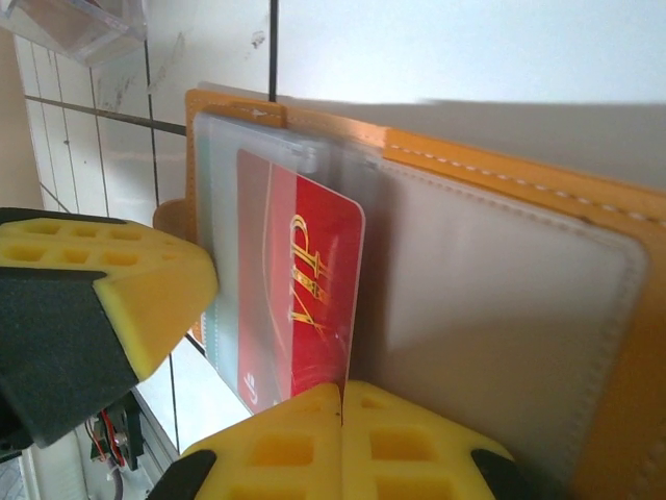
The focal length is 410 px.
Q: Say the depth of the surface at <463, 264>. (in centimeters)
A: Somewhere near 7.1 cm.
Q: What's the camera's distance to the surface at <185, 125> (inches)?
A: The surface at <185, 125> sits about 6.4 in away.
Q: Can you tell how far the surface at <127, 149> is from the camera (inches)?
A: The camera is 8.8 in from the surface at <127, 149>.
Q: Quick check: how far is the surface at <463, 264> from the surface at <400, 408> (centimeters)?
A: 2.9 cm or so.
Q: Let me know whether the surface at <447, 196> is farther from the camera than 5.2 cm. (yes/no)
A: Yes
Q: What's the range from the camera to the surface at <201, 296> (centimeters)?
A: I'd say 13.4 cm.
